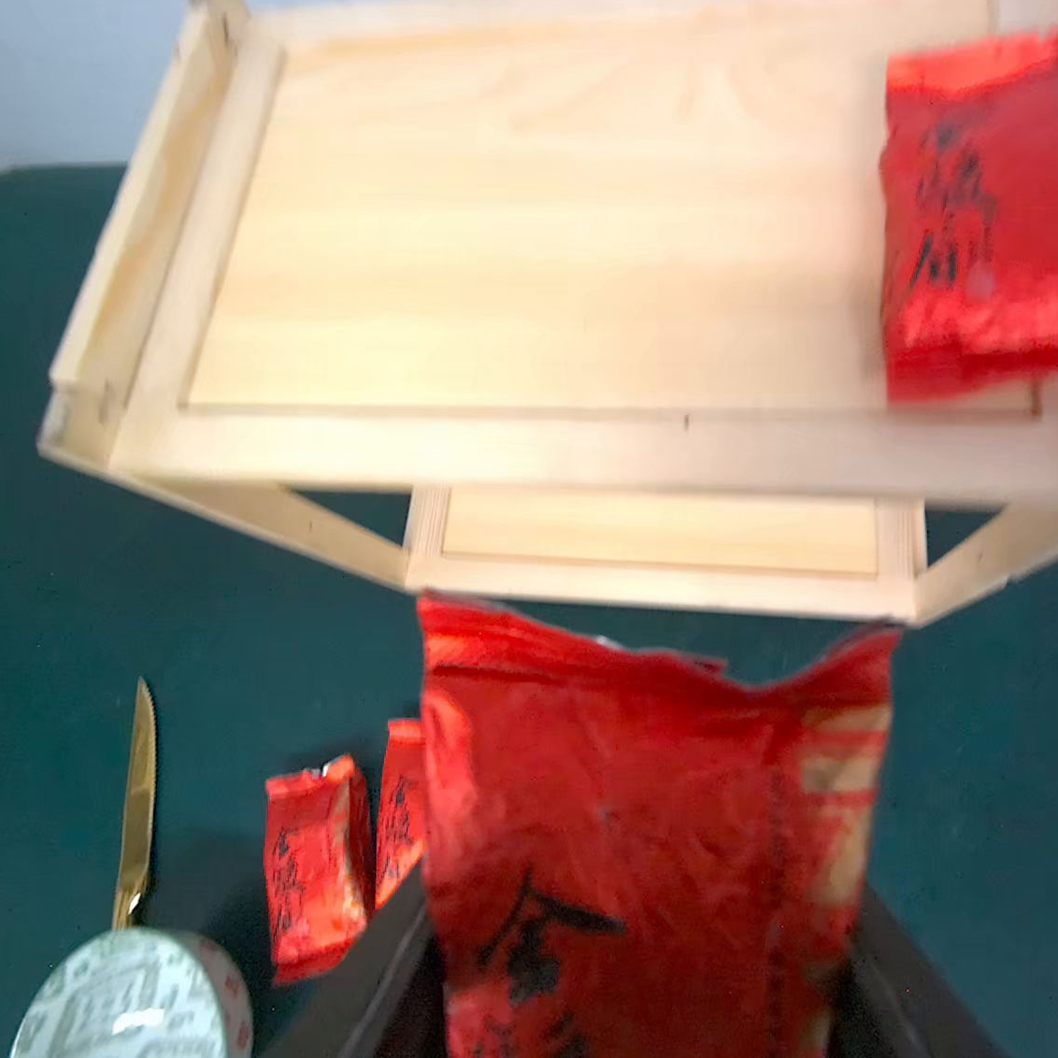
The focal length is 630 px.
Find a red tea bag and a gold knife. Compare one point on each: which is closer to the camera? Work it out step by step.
Red tea bag: pixel (320, 828), depth ≈ 34.1 cm
Gold knife: pixel (139, 797), depth ≈ 38.9 cm
Depths: 34.1 < 38.9
Closer to the camera: red tea bag
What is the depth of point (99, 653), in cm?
42.5
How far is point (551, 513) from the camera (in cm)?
38.9
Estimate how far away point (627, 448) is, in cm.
17.4
